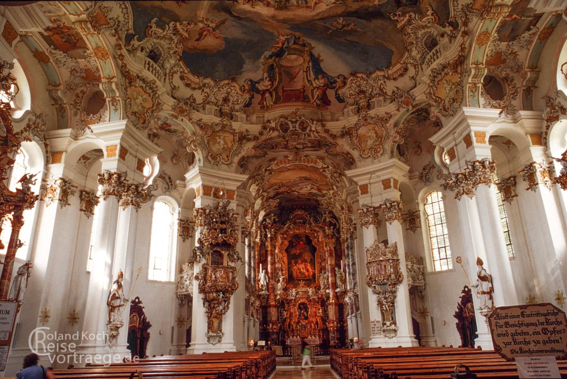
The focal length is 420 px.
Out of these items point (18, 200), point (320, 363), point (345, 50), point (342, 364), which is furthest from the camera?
point (320, 363)

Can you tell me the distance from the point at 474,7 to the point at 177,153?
13.8 meters

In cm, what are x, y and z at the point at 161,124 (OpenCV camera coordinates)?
(-514, -272, 1784)

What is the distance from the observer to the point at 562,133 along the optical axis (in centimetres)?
1388

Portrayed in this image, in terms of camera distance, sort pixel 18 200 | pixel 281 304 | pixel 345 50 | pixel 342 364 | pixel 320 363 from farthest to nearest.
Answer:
pixel 281 304
pixel 320 363
pixel 345 50
pixel 342 364
pixel 18 200

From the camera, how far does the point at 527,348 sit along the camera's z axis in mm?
4473

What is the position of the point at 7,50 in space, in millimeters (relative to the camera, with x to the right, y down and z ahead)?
(-6658, -3363, 10227)

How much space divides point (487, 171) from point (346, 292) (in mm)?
20062

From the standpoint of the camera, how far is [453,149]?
567 inches

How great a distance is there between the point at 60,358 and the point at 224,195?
8.46 metres

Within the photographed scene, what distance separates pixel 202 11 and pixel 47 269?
1035 cm

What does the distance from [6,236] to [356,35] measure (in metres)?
14.2

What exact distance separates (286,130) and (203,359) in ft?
36.7

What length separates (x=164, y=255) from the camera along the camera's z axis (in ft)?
64.3

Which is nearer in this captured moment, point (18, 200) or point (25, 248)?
point (18, 200)

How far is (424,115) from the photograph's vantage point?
58.8ft

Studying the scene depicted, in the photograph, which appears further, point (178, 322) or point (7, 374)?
point (178, 322)

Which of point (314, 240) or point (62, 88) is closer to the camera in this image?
point (62, 88)

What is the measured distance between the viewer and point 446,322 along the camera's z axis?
17422mm

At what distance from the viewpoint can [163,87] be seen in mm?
16188

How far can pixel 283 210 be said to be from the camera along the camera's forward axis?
35.1 m

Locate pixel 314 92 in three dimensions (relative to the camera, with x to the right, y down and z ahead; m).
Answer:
(1.40, -4.45, 19.42)

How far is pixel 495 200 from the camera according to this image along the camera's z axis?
12805 mm
